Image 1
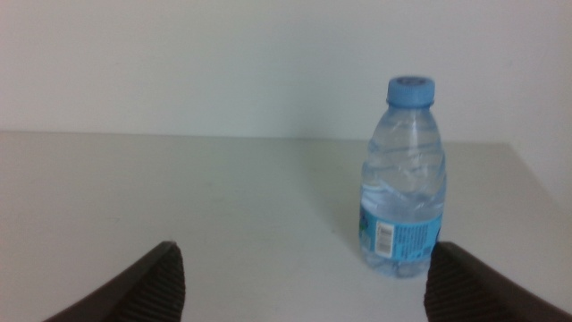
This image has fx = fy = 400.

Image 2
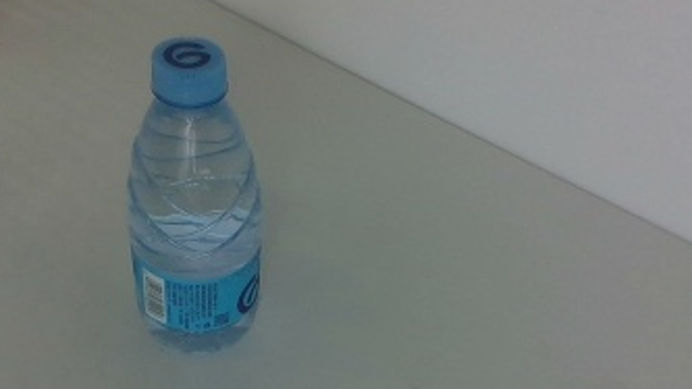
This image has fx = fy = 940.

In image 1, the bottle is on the right.
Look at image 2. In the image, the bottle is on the left.
